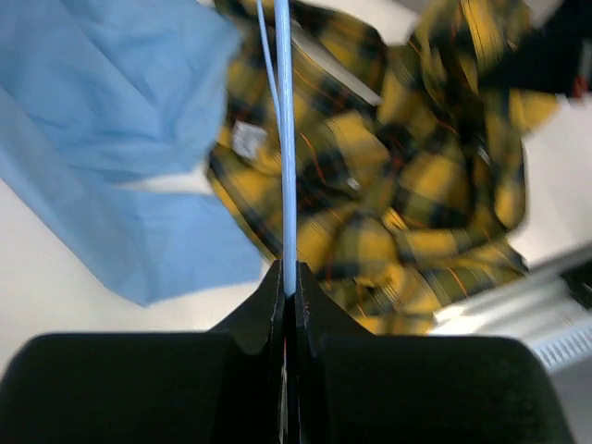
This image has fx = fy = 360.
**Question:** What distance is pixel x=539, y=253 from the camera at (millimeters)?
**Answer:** 547

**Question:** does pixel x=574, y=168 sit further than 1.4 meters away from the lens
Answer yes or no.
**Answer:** no

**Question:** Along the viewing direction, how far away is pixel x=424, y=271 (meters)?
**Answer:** 0.454

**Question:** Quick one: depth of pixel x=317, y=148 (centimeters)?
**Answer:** 47.8

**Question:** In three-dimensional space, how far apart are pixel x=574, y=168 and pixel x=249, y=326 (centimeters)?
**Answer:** 70.0

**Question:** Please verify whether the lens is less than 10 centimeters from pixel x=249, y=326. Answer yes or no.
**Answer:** yes

